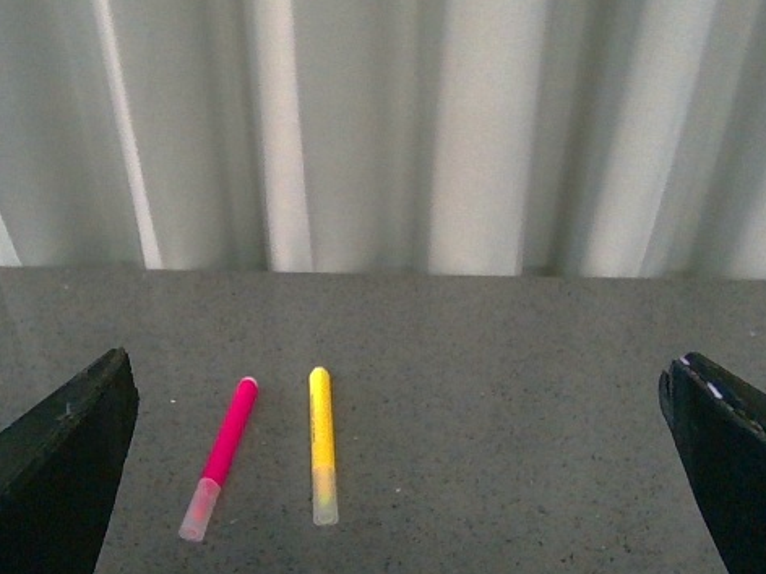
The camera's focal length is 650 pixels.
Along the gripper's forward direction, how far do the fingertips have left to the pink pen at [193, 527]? Still 17 cm.
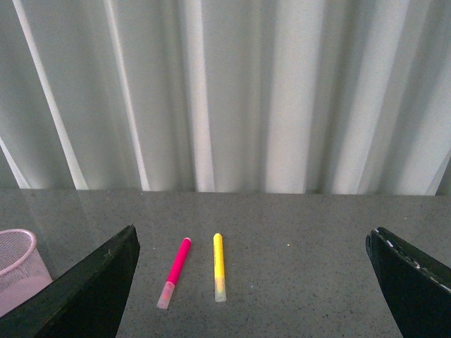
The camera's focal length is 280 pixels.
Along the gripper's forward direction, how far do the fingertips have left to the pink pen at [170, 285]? Still 20 cm.
